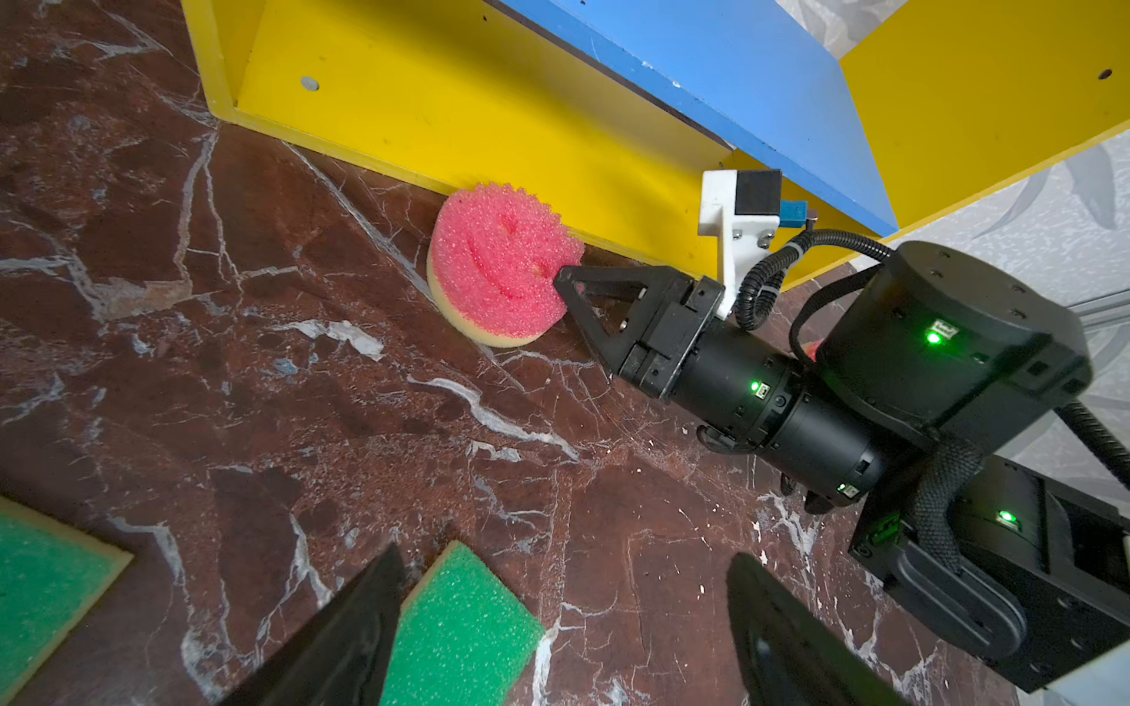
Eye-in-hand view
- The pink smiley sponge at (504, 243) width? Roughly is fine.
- About 8 cm, judging by the image.
